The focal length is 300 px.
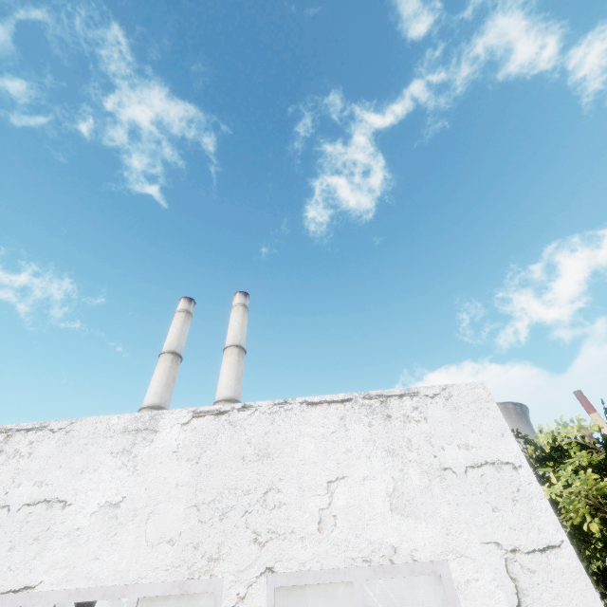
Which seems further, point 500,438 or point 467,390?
point 467,390

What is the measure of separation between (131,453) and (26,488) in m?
1.92

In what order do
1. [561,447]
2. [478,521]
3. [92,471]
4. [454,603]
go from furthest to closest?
[561,447] > [92,471] > [478,521] > [454,603]

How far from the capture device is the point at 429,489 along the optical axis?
5145 millimetres

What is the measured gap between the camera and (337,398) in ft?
21.1

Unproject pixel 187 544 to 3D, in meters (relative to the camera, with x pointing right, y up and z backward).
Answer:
(-1.88, -3.91, -4.91)

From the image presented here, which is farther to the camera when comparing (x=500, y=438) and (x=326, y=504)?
(x=500, y=438)

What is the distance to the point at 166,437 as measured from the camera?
6.18m

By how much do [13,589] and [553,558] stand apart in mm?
8176

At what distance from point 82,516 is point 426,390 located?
22.4 feet

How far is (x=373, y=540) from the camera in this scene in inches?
187

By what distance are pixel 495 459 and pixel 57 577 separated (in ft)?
24.5

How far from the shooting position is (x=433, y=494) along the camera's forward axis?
509cm

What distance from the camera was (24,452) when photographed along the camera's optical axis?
20.4 feet

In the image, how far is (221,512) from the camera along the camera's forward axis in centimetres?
518

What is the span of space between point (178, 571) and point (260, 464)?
6.14ft

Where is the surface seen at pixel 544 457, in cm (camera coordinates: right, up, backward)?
(768, -490, -966)

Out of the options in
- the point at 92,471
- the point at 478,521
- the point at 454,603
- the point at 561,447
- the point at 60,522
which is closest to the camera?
the point at 454,603

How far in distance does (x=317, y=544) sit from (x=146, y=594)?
2648mm

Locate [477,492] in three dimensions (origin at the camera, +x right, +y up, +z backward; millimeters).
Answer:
(2901, -3154, -5059)

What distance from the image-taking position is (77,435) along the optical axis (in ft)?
20.9

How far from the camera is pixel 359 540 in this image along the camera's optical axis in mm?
4762

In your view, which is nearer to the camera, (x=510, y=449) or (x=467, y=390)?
(x=510, y=449)
